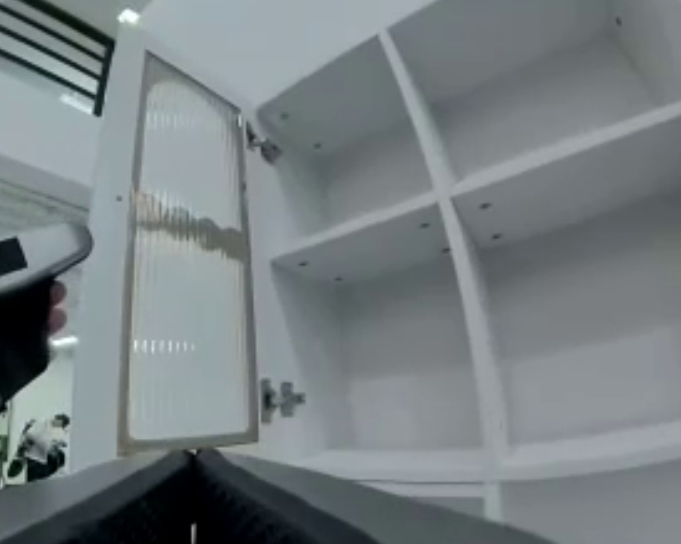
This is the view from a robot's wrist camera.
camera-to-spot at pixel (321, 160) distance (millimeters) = 892
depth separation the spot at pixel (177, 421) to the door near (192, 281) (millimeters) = 70
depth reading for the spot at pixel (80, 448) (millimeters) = 270
